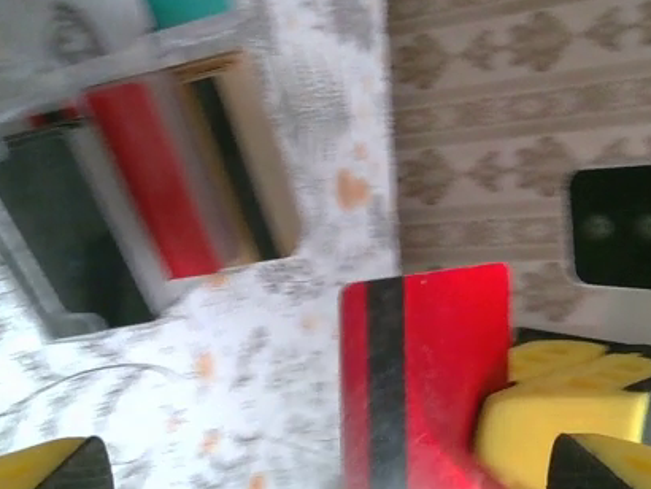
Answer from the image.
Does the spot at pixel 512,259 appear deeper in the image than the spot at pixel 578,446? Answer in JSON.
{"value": true}
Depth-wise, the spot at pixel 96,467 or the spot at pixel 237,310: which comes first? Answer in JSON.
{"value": "spot at pixel 96,467"}
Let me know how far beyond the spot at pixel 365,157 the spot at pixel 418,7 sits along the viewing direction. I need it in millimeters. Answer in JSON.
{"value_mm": 125}
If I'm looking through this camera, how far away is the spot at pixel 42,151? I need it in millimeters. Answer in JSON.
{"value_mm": 222}
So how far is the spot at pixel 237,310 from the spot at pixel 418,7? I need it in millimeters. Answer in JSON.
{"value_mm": 509}
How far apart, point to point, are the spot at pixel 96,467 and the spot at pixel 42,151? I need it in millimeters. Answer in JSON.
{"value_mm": 164}
